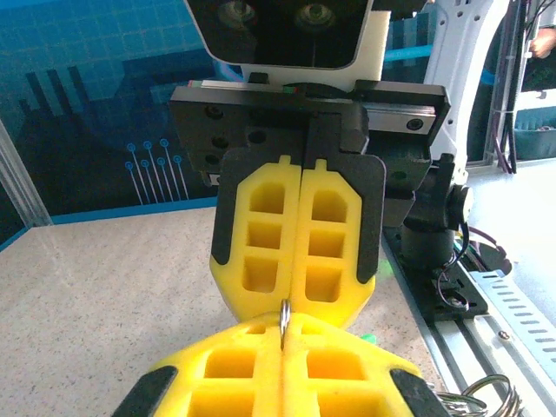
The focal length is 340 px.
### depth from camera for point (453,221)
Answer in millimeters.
371 millimeters.

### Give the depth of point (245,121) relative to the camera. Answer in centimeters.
12 centimeters.

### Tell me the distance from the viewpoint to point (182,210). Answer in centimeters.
70 centimeters.

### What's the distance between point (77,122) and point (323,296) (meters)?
0.75 meters.

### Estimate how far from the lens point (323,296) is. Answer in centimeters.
11 centimeters.

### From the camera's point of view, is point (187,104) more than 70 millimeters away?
Yes.

